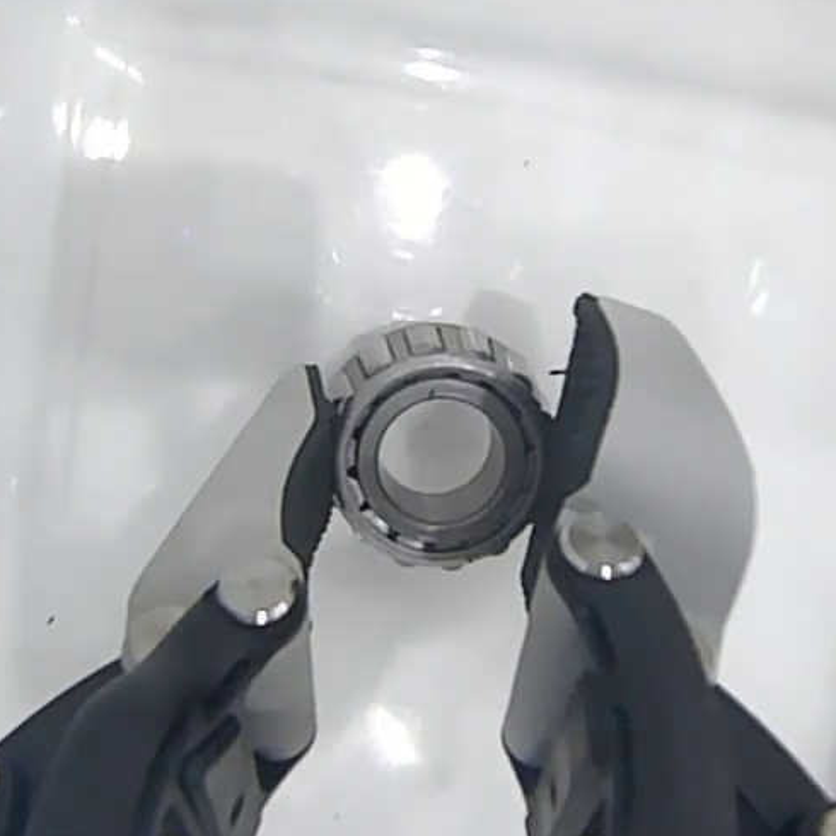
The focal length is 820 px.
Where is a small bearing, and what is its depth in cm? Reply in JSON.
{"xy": [439, 437], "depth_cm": 12.8}
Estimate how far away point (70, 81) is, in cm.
13.0
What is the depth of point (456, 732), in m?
0.16
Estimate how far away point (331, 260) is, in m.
0.14
